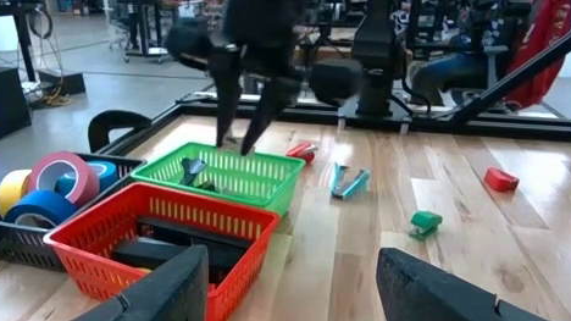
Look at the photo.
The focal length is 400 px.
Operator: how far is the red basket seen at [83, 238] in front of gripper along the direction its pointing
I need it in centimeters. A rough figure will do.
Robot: 21
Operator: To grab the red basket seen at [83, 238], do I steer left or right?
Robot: left
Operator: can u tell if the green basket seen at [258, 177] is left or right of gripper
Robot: left
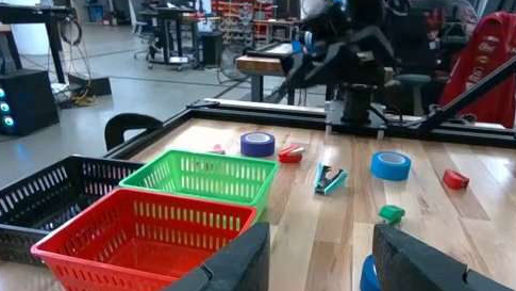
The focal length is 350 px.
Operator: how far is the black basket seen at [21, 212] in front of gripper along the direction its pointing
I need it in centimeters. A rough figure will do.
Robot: 24
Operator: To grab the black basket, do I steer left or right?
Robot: left
